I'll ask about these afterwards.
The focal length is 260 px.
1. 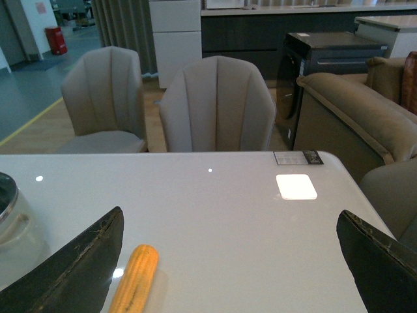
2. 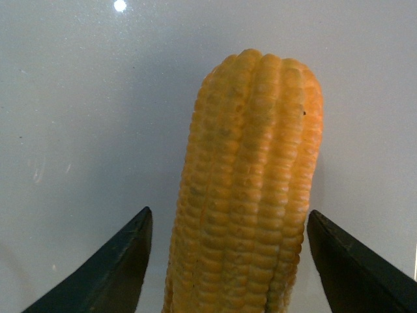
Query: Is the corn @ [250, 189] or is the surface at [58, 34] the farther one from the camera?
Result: the surface at [58, 34]
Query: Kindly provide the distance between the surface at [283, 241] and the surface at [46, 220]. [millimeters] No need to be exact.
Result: Around 119mm, point to point.
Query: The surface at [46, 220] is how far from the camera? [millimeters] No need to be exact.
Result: It's 132mm away.
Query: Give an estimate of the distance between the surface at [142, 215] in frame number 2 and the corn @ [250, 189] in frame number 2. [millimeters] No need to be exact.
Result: Straight line: 37mm.
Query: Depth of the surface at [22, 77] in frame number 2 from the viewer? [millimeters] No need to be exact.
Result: Estimated at 131mm.
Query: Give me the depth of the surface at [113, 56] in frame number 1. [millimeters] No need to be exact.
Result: Maybe 1293mm.
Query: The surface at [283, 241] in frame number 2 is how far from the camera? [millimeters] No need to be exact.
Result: I'd estimate 81mm.
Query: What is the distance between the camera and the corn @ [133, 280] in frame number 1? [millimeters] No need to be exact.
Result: Somewhere near 400mm.
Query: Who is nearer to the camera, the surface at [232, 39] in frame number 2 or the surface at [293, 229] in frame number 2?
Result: The surface at [293, 229] in frame number 2 is closest.
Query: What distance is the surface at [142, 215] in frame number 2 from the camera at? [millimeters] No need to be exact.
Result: That's 87mm.
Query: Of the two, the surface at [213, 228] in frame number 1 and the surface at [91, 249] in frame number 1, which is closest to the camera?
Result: Pretty sure it's the surface at [91, 249] in frame number 1.
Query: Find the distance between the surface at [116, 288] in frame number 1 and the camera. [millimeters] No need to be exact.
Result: 430mm from the camera.
